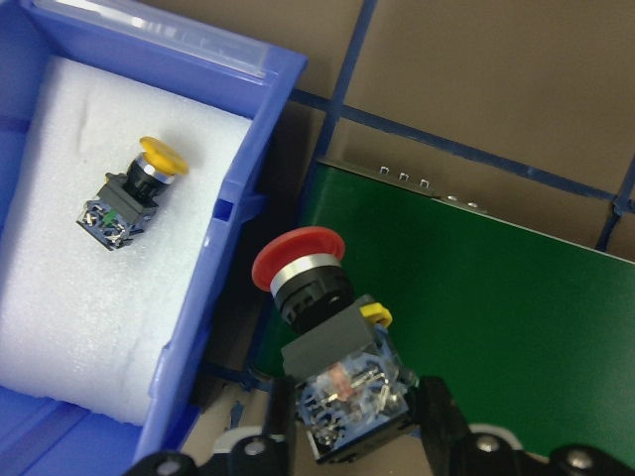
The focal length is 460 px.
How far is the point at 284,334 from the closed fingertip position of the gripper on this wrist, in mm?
158

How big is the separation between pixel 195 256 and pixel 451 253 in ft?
0.616

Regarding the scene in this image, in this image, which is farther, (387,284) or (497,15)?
(497,15)

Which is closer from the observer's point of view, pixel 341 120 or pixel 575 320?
pixel 575 320

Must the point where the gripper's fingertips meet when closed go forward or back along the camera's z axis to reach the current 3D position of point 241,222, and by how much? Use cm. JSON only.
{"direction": "forward", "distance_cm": 11.4}

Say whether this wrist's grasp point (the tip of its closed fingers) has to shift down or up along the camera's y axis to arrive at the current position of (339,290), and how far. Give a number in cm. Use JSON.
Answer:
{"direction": "up", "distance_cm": 4.0}

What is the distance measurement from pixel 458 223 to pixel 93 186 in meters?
0.267

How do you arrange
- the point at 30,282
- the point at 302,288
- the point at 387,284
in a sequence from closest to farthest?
the point at 302,288 → the point at 387,284 → the point at 30,282

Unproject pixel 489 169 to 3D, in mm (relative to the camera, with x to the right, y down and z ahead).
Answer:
(136, -57, 370)

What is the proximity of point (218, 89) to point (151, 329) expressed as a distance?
0.616 ft

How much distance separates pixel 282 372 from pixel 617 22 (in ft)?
1.208

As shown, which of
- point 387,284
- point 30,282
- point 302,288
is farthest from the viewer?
point 30,282

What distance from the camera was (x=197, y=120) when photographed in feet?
1.120

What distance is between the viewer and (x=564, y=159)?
0.368m

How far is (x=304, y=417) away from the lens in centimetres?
14.2

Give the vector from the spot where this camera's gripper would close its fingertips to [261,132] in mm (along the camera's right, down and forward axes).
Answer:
(-46, -119, 104)

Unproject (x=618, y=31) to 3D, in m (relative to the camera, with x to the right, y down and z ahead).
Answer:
(0.233, -0.163, 0.356)

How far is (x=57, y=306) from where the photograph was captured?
355 millimetres

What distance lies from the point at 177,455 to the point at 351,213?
0.215m

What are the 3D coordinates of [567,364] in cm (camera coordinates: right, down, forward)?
(16.9, 8.6, 31.5)

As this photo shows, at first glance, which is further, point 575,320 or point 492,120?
point 492,120

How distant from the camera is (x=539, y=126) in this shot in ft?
1.199

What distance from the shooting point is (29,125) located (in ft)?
1.127

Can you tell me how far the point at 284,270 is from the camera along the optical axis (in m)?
0.167

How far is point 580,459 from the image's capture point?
103 millimetres

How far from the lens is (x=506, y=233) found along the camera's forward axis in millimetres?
305

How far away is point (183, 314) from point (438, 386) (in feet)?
0.498
